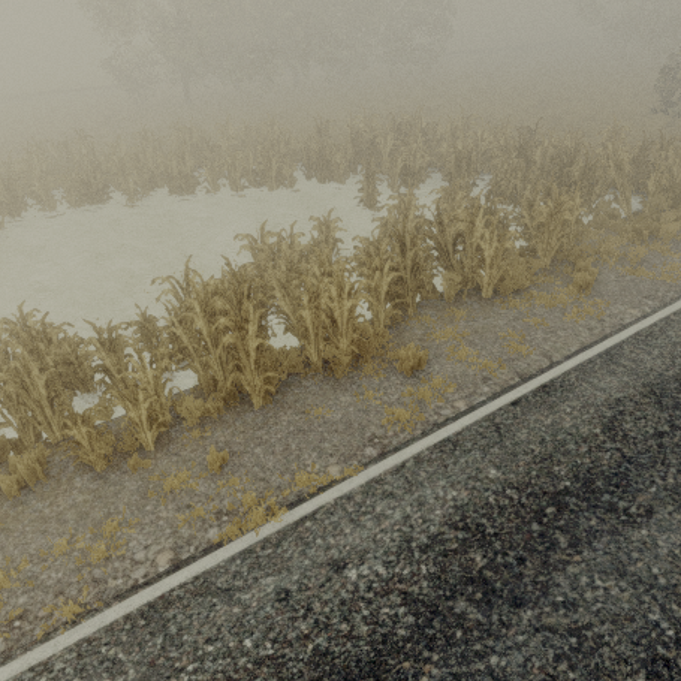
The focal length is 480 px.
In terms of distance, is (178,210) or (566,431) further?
(178,210)

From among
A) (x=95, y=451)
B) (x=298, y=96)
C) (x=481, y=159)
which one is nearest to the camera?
(x=95, y=451)

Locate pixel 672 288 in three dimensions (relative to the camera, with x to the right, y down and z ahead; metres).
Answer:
(6.93, -1.07, 10.43)

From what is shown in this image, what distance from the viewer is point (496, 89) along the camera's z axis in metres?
33.9

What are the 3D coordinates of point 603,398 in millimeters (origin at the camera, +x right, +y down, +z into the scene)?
(3877, 880, 7247)

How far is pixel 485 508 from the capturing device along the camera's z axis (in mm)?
5638

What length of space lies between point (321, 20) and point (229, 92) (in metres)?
10.00

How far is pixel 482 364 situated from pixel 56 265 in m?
13.0

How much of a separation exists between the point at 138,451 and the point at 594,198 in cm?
1432

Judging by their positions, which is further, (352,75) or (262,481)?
(352,75)

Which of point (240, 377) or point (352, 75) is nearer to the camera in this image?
point (240, 377)

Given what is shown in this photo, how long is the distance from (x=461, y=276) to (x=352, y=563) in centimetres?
723

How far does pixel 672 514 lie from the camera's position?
5.50m

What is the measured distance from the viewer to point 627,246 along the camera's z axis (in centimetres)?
1225

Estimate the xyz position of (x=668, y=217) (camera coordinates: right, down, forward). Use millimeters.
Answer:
(8502, -3164, 13055)

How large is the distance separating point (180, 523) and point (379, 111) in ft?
90.4

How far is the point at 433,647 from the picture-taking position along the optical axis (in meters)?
4.33

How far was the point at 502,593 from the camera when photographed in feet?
15.6

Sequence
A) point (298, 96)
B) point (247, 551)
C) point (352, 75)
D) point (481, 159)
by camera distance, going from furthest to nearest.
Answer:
point (352, 75) → point (298, 96) → point (481, 159) → point (247, 551)

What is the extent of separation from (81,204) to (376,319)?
13824mm

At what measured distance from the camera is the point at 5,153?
23521 mm

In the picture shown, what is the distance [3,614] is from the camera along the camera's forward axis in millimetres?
4838

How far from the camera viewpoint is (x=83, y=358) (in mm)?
7645
